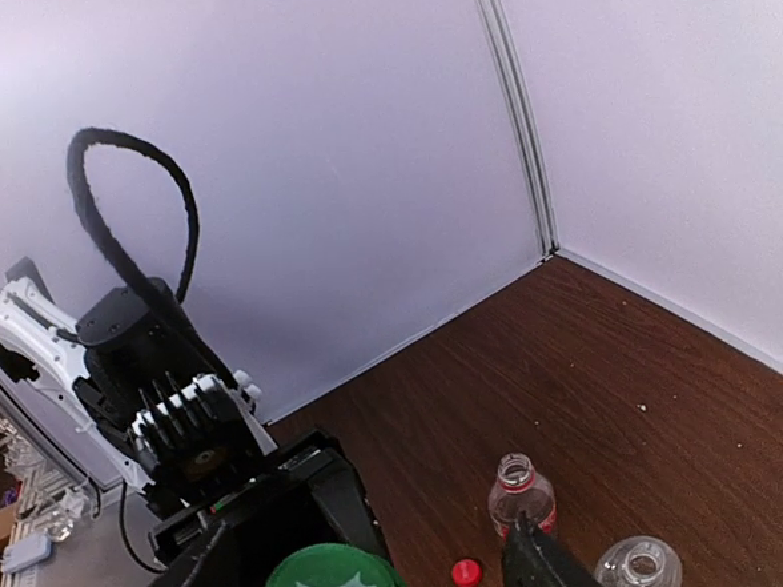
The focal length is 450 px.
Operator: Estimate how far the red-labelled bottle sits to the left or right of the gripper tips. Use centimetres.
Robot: right 12.7
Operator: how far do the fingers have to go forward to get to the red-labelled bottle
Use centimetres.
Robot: 18.4
